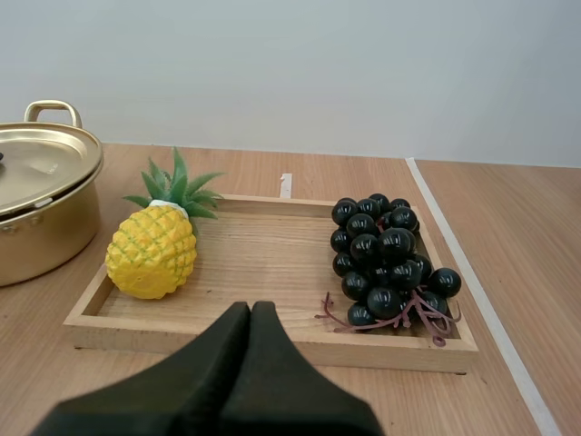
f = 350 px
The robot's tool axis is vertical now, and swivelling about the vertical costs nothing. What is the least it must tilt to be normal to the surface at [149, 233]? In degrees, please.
13 degrees

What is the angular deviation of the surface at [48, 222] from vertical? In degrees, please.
22 degrees

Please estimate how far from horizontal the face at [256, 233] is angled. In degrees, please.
1 degree

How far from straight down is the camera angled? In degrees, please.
53 degrees

